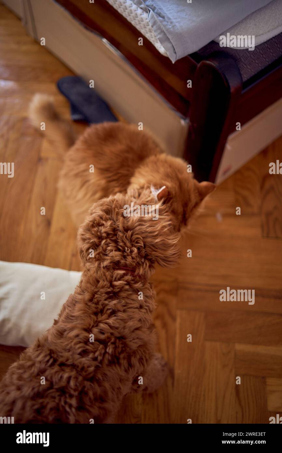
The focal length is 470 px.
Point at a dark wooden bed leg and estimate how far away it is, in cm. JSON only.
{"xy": [212, 113], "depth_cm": 104.1}
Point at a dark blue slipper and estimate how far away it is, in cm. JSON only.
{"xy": [84, 101], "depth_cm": 140.3}
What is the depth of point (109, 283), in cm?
88.7
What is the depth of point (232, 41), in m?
1.033
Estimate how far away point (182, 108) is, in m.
1.149
